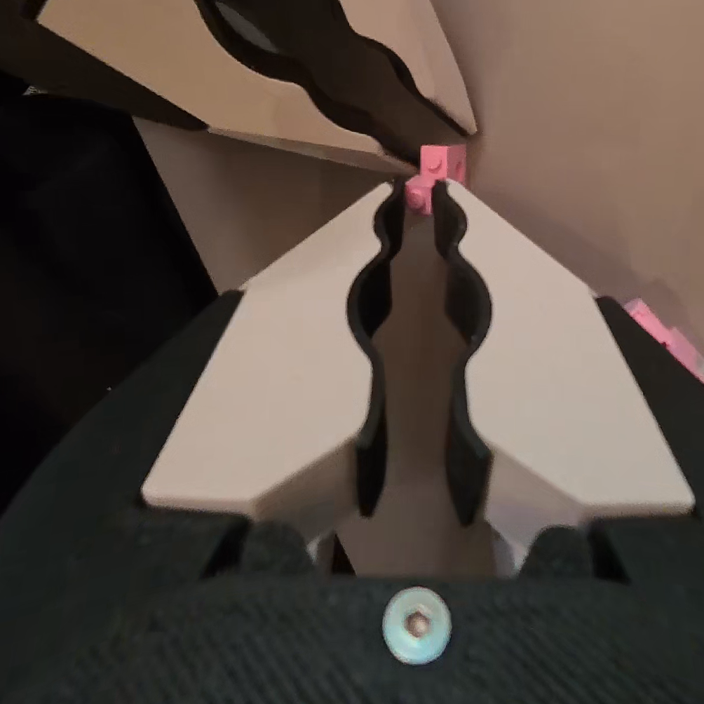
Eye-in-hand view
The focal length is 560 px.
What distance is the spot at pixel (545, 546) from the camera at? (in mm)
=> It's about 62 millimetres away.
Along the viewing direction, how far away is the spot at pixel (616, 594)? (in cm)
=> 5.5 centimetres or so.
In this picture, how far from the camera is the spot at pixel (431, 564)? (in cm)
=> Maybe 22.8 centimetres.
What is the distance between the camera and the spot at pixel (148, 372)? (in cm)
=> 8.6 centimetres, roughly.
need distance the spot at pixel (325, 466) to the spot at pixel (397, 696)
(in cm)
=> About 2.6 centimetres apart.
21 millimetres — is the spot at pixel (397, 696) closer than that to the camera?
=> No.
